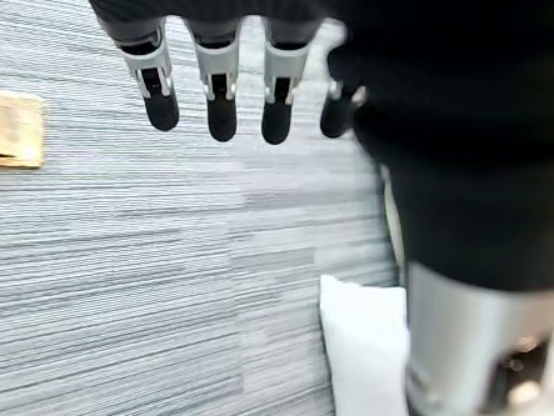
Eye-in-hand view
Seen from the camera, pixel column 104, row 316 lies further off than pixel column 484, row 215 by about 0.500 m.
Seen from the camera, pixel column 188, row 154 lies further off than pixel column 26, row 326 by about 0.155 m.
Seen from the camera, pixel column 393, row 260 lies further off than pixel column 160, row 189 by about 0.211 m.
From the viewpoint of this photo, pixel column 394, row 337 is 0.682 m away.
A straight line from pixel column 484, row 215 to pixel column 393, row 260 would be 0.822 m long.
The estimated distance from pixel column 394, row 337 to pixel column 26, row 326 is 0.554 m.
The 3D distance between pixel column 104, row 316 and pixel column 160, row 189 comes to 0.204 m.
